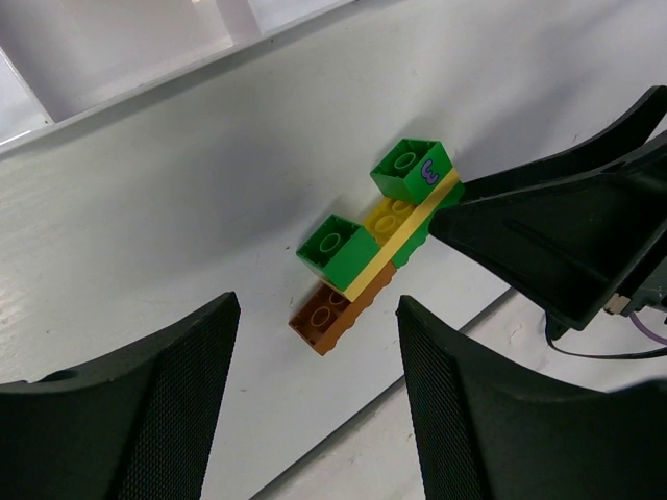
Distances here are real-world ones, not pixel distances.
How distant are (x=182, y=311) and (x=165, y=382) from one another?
0.397ft

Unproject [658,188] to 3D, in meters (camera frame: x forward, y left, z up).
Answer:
(0.146, -0.118, 0.024)

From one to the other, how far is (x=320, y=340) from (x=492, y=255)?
0.099m

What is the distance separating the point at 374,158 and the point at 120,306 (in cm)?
15.4

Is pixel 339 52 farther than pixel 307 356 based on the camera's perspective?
No

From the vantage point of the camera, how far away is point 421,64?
23.4cm

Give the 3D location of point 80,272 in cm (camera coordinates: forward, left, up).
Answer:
(17.5, 10.9, -0.9)

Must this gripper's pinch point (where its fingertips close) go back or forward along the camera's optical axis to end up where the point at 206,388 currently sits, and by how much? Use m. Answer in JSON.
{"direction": "back", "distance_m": 0.034}

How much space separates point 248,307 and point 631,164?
182mm

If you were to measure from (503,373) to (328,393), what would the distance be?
0.206m

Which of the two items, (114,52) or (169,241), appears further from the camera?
(169,241)

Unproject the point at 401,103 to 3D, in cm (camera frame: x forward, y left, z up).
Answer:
(23.5, -4.0, 8.6)

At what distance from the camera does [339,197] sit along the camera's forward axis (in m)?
0.231

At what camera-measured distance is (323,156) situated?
219mm

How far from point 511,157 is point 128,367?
29.2cm

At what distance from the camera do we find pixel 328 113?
0.213m

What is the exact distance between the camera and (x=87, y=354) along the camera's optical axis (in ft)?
0.608

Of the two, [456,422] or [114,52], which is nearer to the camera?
[456,422]

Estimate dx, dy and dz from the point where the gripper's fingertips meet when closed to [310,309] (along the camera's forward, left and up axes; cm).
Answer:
(8.4, 0.7, -1.5)

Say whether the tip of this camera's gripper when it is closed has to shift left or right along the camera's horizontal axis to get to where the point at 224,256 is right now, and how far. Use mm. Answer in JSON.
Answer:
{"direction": "left", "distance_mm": 48}

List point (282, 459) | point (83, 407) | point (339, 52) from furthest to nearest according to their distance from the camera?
point (282, 459)
point (339, 52)
point (83, 407)

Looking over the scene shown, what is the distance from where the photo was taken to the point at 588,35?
304 mm

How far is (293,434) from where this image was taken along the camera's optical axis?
26.4cm

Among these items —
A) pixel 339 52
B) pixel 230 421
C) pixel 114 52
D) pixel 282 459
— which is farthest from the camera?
pixel 282 459

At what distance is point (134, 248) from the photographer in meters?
0.183

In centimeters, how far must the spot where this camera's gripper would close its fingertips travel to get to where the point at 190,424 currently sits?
6.1

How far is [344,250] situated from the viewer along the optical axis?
0.669ft
